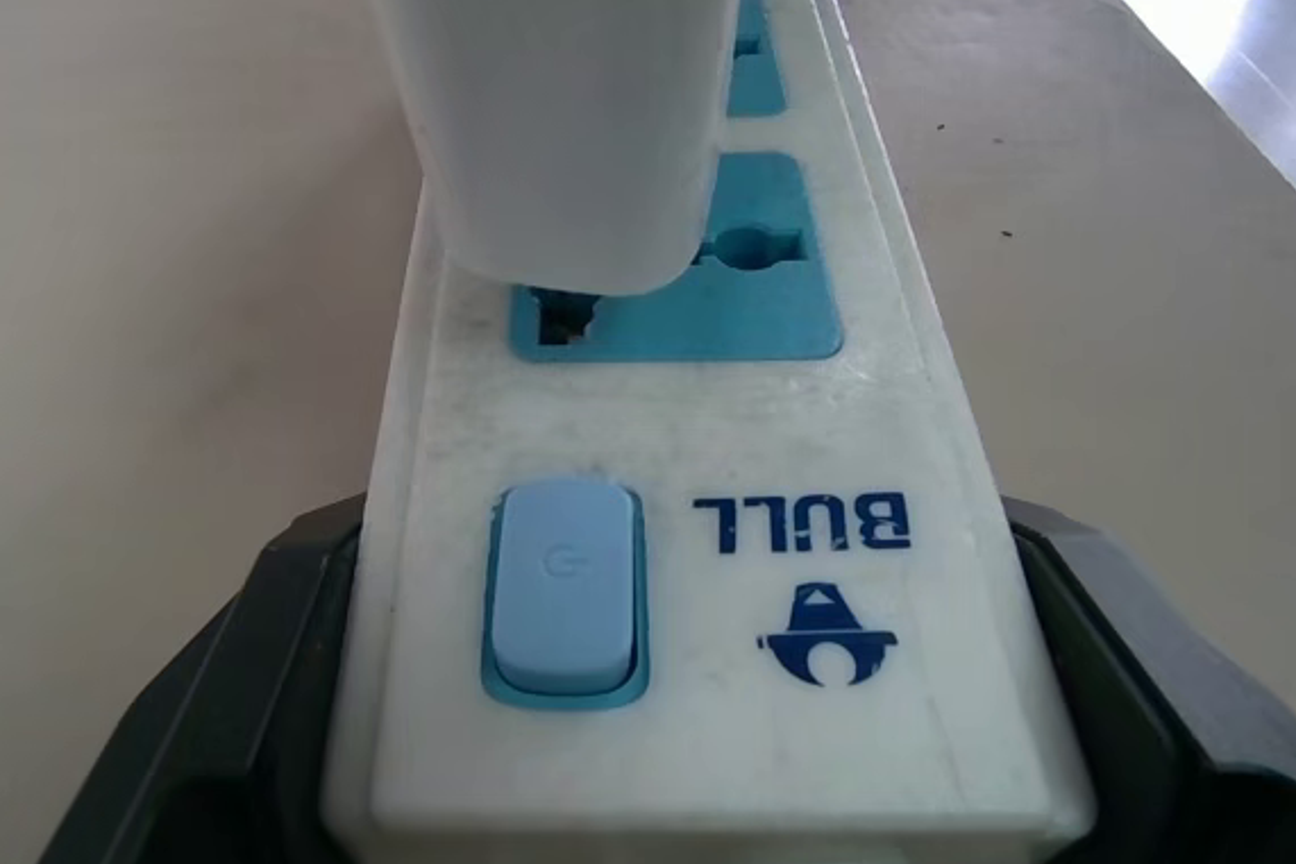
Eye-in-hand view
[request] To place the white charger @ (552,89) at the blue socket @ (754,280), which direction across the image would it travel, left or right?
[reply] right
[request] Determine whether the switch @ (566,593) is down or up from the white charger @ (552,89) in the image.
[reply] down
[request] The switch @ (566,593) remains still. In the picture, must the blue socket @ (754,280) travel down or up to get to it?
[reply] down
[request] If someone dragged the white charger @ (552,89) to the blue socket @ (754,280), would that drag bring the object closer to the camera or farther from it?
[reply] farther
